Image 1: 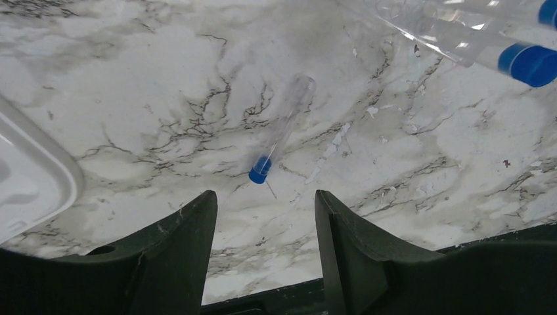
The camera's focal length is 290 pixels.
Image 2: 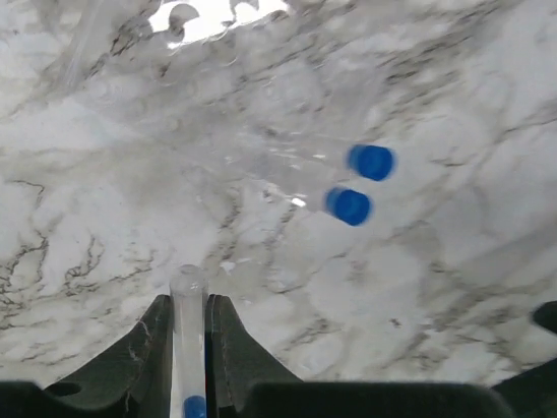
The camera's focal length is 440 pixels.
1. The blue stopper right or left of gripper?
right
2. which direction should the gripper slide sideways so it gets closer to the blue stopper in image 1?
right
